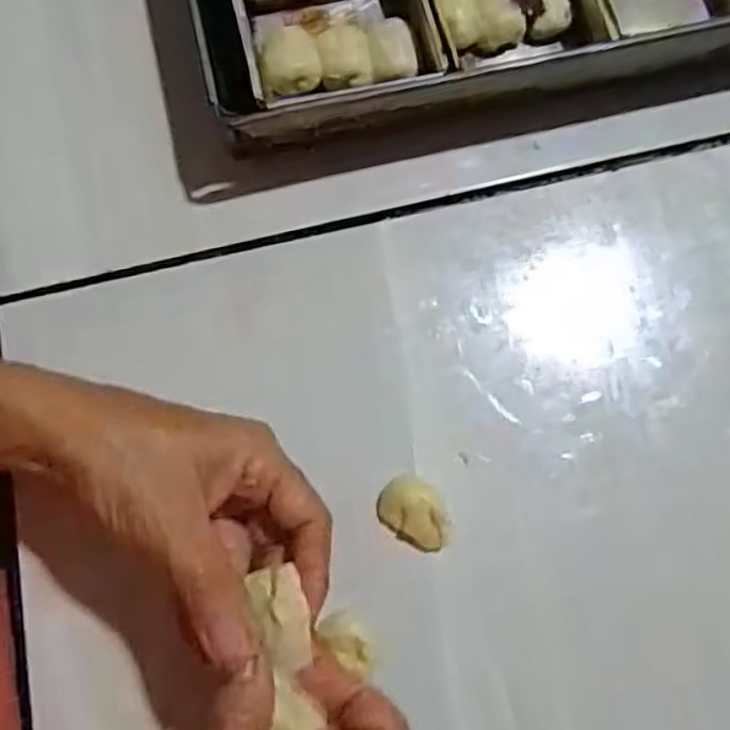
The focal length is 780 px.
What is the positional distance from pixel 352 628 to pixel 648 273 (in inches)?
9.68

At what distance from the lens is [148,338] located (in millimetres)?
445

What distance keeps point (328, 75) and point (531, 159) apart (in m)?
0.132

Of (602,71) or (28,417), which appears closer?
(28,417)

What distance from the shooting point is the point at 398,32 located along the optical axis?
0.446 metres

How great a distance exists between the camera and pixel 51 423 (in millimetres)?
320

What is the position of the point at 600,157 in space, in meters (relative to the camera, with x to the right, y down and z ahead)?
(0.144, -0.128, 0.458)

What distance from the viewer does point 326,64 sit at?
0.435 m

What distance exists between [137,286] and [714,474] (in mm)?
327

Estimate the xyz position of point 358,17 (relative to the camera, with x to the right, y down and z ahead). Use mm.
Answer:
(-4, -215, 453)

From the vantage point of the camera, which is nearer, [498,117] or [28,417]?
[28,417]

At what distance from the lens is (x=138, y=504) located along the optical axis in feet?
1.037

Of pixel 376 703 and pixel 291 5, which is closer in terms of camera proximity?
pixel 376 703

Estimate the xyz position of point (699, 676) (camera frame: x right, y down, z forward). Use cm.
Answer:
(16.5, 14.8, 41.0)

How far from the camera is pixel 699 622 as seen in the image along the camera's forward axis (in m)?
0.415

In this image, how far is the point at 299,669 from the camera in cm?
33.5

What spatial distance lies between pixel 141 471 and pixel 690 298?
0.305m

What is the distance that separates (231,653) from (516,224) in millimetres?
268

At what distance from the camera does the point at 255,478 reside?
0.338m

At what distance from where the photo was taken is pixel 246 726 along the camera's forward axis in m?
0.315

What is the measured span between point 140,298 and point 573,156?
0.876 ft
